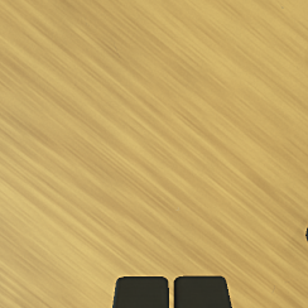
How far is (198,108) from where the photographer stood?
0.785 feet

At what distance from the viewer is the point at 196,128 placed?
0.24 metres

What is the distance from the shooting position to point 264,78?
23.6 cm

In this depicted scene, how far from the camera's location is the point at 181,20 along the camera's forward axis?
9.22 inches

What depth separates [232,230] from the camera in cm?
24.7

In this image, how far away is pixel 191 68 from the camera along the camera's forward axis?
237 mm

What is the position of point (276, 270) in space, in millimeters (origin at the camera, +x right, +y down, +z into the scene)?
(56, 53, 248)

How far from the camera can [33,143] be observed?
247 mm

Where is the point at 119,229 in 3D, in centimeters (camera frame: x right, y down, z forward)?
(-1.6, 3.4, 25.0)

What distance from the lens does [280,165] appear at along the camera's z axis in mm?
241

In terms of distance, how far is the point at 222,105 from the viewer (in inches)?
9.39

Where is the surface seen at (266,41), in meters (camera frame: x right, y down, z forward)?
(0.048, -0.048, 0.233)
